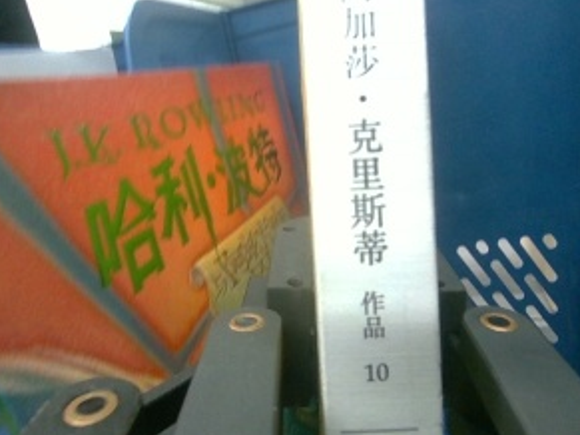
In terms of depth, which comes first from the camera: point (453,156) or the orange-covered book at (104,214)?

The orange-covered book at (104,214)

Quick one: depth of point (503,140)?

Approx. 204 mm

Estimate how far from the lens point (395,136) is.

Approx. 63 mm

